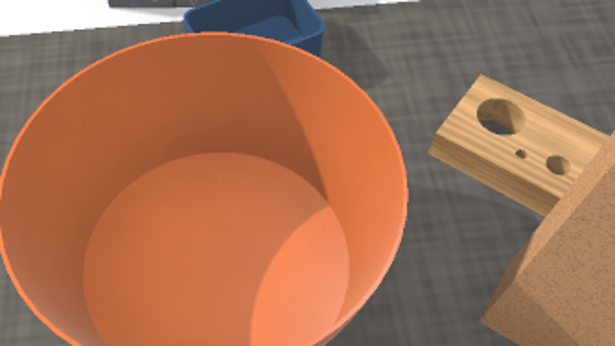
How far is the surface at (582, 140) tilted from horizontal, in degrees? 0
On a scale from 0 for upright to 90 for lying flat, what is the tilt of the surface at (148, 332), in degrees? 90
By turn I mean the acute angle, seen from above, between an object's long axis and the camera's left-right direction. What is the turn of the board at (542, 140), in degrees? 35
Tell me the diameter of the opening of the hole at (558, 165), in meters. 0.012
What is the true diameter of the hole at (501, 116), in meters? 0.024
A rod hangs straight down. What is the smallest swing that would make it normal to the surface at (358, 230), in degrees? 79
